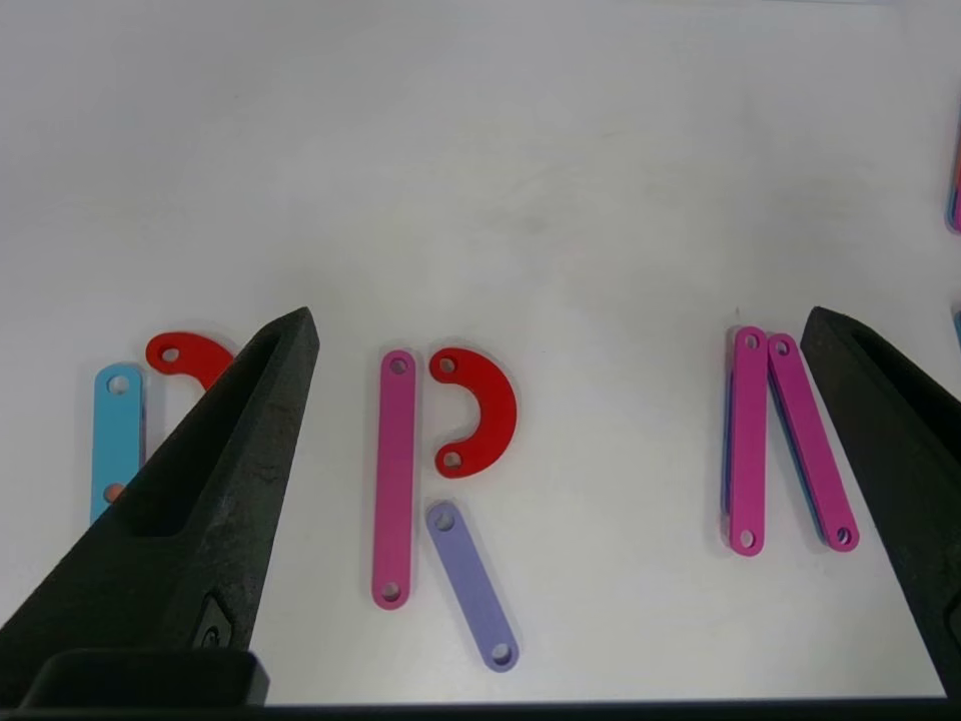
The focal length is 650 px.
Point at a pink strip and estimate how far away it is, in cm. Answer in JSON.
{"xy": [398, 372], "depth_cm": 34.1}
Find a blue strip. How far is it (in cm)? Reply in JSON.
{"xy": [118, 382], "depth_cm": 30.8}
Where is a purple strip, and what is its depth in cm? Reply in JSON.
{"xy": [447, 529], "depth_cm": 32.7}
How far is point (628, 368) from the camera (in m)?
0.37
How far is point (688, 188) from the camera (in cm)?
40.8
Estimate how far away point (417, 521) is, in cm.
33.0
